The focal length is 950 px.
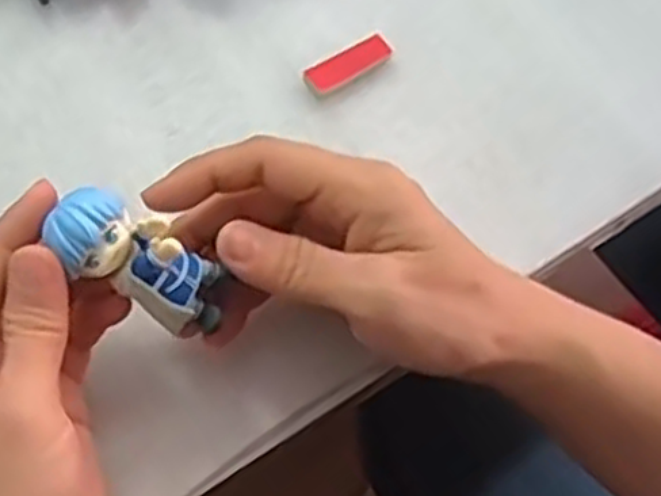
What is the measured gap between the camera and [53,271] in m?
0.276

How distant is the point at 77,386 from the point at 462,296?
0.130m

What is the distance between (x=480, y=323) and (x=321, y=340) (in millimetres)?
64

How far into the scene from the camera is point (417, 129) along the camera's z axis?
386 mm

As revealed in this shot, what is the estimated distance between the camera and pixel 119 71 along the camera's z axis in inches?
14.93

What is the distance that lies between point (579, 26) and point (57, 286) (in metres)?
0.256

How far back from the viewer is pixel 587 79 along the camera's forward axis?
0.410m

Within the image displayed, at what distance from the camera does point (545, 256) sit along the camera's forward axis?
1.217ft

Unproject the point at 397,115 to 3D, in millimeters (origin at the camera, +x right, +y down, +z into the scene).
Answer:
(25, -53, 387)

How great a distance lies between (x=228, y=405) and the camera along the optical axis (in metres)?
0.334

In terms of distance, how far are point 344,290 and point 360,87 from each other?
12.4 centimetres

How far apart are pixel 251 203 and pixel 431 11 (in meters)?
0.139

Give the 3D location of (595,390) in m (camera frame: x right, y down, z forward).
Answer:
(0.085, 0.047, 0.324)

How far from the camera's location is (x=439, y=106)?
0.392 m

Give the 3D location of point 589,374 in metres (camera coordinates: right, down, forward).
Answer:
(0.082, 0.041, 0.319)

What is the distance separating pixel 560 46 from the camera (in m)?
0.413

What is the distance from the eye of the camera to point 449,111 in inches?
15.40

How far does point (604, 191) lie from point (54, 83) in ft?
0.729
